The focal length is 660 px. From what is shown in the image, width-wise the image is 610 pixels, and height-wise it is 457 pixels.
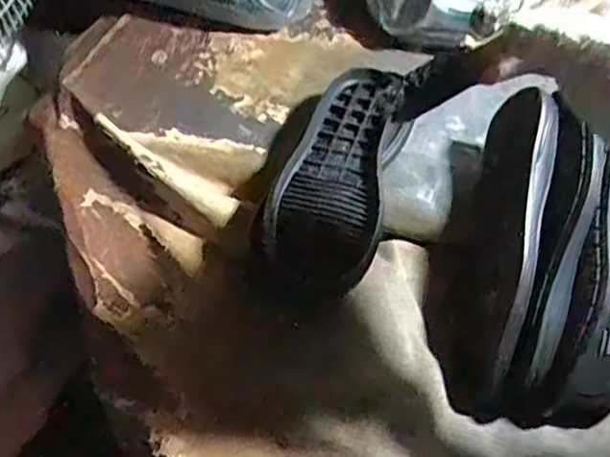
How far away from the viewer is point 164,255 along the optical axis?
0.64m

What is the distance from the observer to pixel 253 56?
818 millimetres

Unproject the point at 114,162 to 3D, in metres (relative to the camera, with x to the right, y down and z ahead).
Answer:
(-0.198, -0.069, 0.685)

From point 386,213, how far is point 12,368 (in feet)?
1.69

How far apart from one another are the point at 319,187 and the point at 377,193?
0.06 meters

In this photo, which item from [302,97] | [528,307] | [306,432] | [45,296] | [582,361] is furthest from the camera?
[45,296]

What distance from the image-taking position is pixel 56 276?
82.5cm

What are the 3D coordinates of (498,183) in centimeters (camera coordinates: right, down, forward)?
(17.9, -4.1, 60.8)

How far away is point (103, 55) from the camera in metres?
0.80

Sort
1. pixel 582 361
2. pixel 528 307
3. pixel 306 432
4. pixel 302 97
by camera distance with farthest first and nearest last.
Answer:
pixel 302 97, pixel 528 307, pixel 582 361, pixel 306 432

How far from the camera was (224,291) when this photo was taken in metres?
0.60

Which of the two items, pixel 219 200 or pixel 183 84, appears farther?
pixel 183 84

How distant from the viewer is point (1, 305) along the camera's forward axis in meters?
0.81

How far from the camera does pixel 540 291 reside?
61.0 cm

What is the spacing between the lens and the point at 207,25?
0.85 meters

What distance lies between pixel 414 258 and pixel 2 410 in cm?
56.1

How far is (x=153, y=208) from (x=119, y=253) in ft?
0.19

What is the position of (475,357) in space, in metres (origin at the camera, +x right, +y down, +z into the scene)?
(0.165, 0.125, 0.636)

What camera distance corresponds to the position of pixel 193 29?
0.85 metres

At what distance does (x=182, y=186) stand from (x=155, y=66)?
0.691 ft

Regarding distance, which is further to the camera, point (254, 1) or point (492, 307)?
point (254, 1)

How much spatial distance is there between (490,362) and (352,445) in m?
0.22
